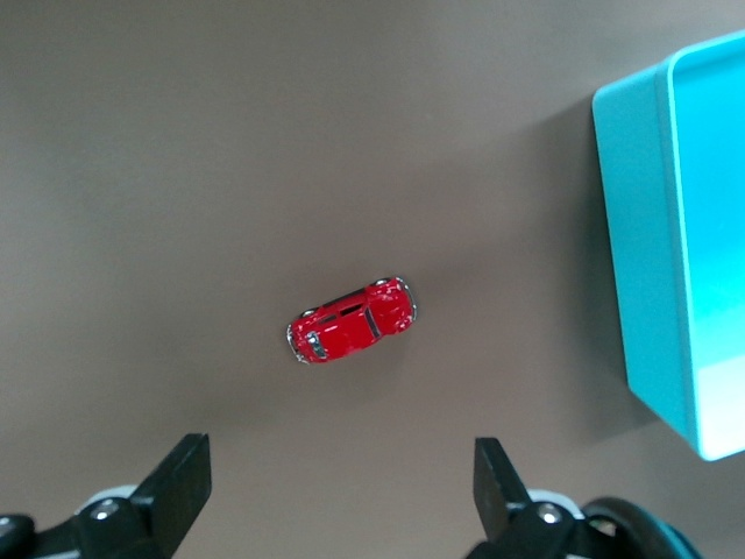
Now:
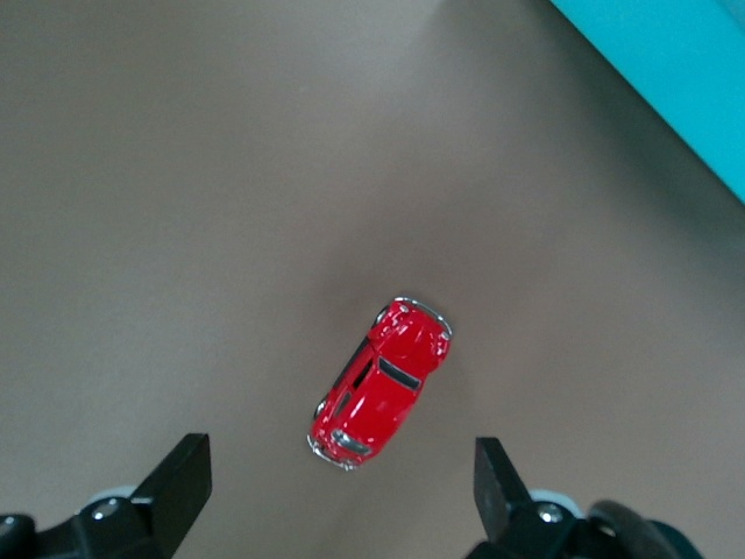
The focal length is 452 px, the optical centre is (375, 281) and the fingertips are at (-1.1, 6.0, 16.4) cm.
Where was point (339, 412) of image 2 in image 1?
[320, 323]
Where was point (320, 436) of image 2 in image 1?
[298, 330]
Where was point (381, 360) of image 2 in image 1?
[367, 308]
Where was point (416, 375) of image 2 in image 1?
[380, 330]
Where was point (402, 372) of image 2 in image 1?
[374, 323]
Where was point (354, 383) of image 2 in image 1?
[342, 311]
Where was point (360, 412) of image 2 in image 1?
[332, 331]
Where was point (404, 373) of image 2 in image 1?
[375, 324]
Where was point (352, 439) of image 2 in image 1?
[318, 343]
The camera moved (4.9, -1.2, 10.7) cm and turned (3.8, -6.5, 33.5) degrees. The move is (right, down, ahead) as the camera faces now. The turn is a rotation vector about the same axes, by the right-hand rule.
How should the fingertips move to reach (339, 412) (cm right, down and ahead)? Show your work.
Same point in image 1: (320, 323)
Lens distortion: small
With the camera's turn undone = (320, 323) rotated by (-3.8, 6.5, -33.5) degrees = (409, 361)
Parallax in x = 409 − 339 = 70 px
Pixels from centre = 409 − 375 = 34 px
Depth = (focal length × move right − pixels from centre × move ahead) ÷ parallax = (452 × 4.9 − 34 × 10.7) ÷ 70 = (2214.8 − 363.8) ÷ 70 = 1851 ÷ 70 = 26.4 cm
Right of the camera = (x − centre x) × depth ÷ focal length = (339 − 375) × 26.4 ÷ 452 = -2.1 cm
Down from the camera = (y − centre y) × depth ÷ focal length = (412 − 281) × 26.4 ÷ 452 = 7.7 cm
Offset = (right, down, depth) − fingertips = (-2.1, 7.7, 26.4) − (-1.1, 6.0, 16.4) = (-1.0, 1.7, 10.0) cm
Would closing now pinch that exact spot? no
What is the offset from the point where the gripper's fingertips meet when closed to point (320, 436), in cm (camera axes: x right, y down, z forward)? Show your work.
Same point in image 1: (298, 330)
Lens distortion: small
With the camera's turn undone = (298, 330) rotated by (-3.8, 6.5, -33.5) degrees = (395, 378)
Parallax in x = 395 − 320 = 75 px
Pixels from centre = 395 − 375 = 20 px
Depth = (focal length × move right − pixels from centre × move ahead) ÷ parallax = (452 × 4.9 − 20 × 10.7) ÷ 75 = (2214.8 − 214) ÷ 75 = 2000.8 ÷ 75 = 26.7 cm
Right of the camera = (x − centre x) × depth ÷ focal length = (320 − 375) × 26.7 ÷ 452 = -3.2 cm
Down from the camera = (y − centre y) × depth ÷ focal length = (436 − 281) × 26.7 ÷ 452 = 9.2 cm
Offset = (right, down, depth) − fingertips = (-3.2, 9.2, 26.7) − (-1.1, 6.0, 16.4) = (-2.1, 3.2, 10.3) cm
Would closing now pinch that exact spot? no
